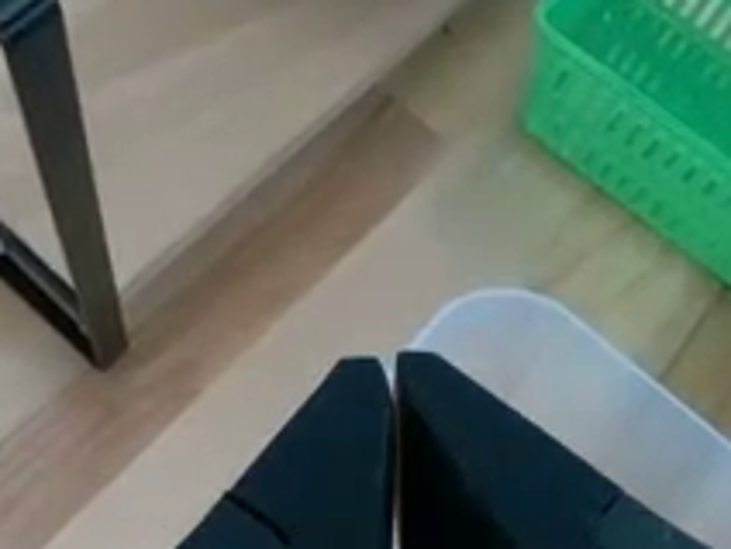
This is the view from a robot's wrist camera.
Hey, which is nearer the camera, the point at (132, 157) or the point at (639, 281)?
The point at (132, 157)
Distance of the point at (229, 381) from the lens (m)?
About 0.327 m
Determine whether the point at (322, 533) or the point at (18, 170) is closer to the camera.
The point at (322, 533)
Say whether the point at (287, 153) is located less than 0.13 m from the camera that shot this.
No
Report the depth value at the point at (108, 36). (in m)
About 0.319 m
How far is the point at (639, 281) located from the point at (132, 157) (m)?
About 0.176 m
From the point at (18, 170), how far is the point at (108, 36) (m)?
About 0.053 m
